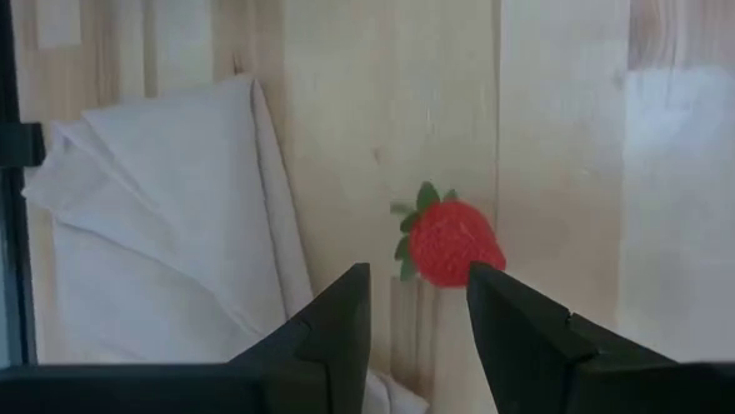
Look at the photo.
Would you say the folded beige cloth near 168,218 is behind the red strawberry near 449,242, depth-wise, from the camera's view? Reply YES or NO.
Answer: YES.
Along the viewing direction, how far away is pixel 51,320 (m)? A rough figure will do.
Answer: 0.25
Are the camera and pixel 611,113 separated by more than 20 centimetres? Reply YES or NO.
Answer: NO.
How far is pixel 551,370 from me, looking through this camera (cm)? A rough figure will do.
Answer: 6
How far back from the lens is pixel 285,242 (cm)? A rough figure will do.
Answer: 18
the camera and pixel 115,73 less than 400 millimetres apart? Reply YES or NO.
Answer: YES.
